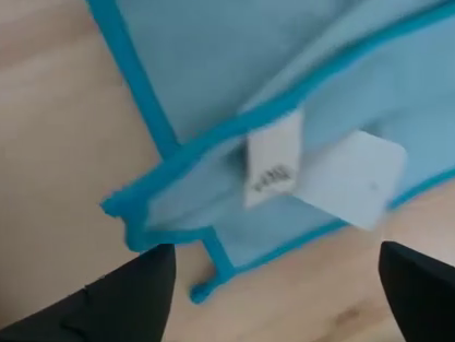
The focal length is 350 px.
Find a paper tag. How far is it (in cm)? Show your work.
Location: (351, 174)
Endpoints: (311, 158), (393, 192)
Size in pixels = √((393 − 311)² + (192 − 158)²) = 89 px
True size ≈ 3.5 cm
Distance = focal length × true size ÷ size in pixels = 350 × 3.5 ÷ 89 = 13.8 cm
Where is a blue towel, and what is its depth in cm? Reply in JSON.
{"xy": [452, 74], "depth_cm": 15.9}
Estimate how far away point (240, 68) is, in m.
0.134
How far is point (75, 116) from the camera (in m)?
0.128
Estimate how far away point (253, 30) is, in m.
0.130
